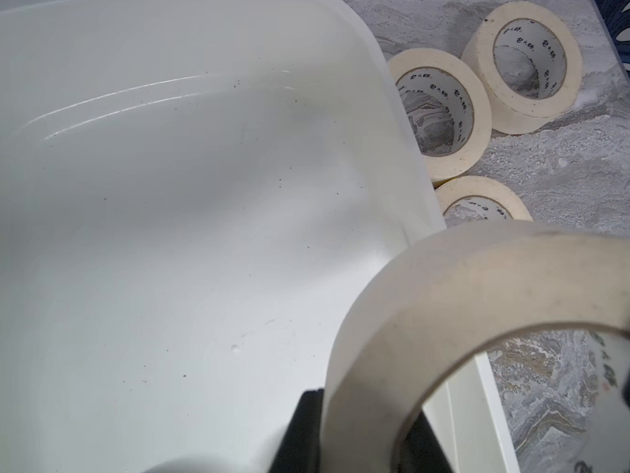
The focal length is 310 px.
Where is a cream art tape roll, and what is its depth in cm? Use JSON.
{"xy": [521, 52], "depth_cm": 34.4}
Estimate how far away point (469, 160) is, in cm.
27.7
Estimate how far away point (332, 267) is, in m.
0.28
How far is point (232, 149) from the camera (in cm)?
27.7
